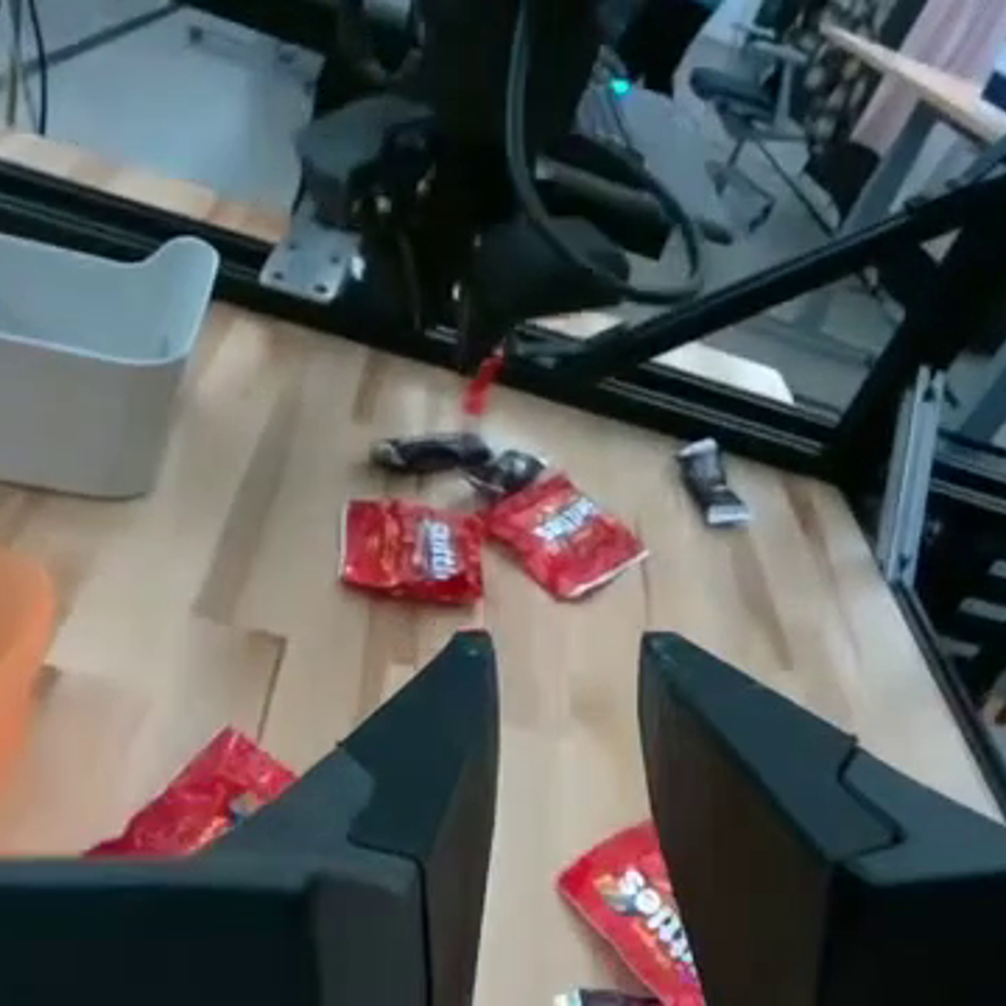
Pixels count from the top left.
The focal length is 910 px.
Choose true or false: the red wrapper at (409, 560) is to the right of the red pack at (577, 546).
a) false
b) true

a) false

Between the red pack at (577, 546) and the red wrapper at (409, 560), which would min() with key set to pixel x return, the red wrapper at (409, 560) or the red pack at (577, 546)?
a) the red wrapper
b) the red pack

a) the red wrapper

